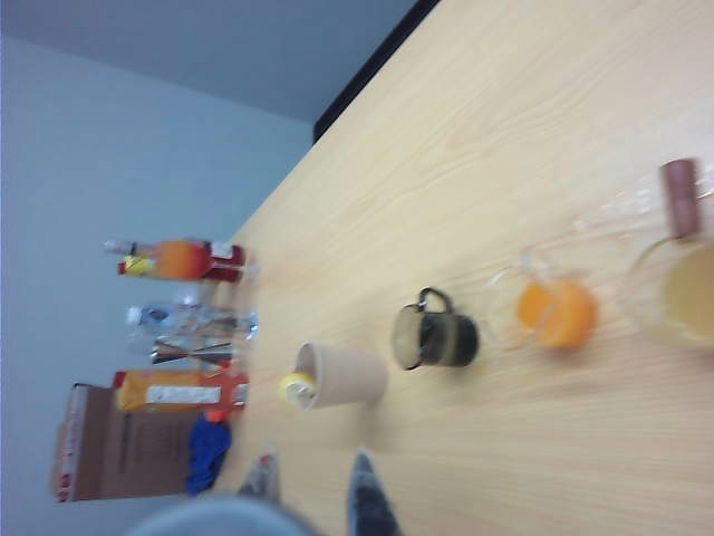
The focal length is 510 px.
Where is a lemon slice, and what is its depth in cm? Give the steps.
Pixel: (298, 388)
Edge pixels: (289, 402), (307, 374)
Size in the image = sqrt((307 - 289)^2 + (402 - 374)^2) = 33 px
Physical size ≈ 3.8 cm
Depth = focal length * physical size / size in the image = 510 * 3.8 / 33 = 58.7 cm
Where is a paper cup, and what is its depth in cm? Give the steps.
Pixel: (348, 374)
Edge pixels: (310, 375), (384, 365)
Size in the image = sqrt((384 - 310)^2 + (375 - 365)^2) = 75 px
Physical size ≈ 8.8 cm
Depth = focal length * physical size / size in the image = 510 * 8.8 / 75 = 59.8 cm
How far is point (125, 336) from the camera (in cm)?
197.6
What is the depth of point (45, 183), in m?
1.988
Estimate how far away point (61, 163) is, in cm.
205.2
